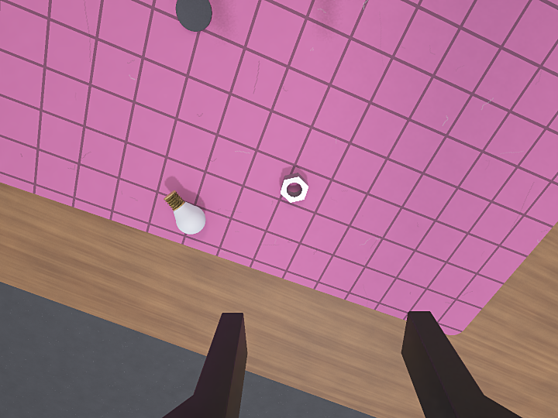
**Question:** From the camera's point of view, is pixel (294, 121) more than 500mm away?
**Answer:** Nope.

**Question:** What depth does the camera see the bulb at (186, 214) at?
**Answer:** Around 256mm.

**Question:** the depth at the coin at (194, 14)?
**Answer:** About 214mm.

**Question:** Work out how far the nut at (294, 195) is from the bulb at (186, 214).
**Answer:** Close to 85mm.

